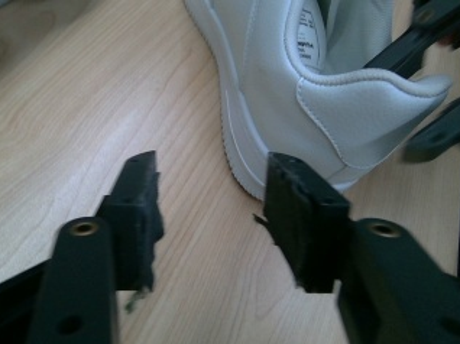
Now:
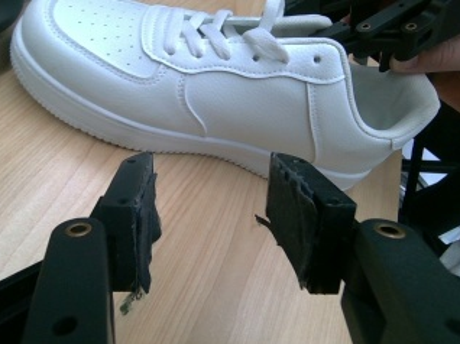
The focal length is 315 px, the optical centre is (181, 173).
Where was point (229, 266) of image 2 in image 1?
hidden
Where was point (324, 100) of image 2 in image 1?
moved
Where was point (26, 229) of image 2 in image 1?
[119, 149]
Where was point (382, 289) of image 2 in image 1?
on the gripper
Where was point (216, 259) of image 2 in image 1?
hidden
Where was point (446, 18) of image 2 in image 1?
out of view
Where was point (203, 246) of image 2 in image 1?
hidden
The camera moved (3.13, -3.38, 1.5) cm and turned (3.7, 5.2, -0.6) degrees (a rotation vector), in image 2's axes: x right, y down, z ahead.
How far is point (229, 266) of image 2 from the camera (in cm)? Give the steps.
Same point in image 1: hidden, so can't triangulate
Depth ~ 20.8 cm
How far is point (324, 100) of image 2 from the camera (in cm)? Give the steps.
Same point in image 1: it moved, so can't triangulate
Depth ~ 17.9 cm
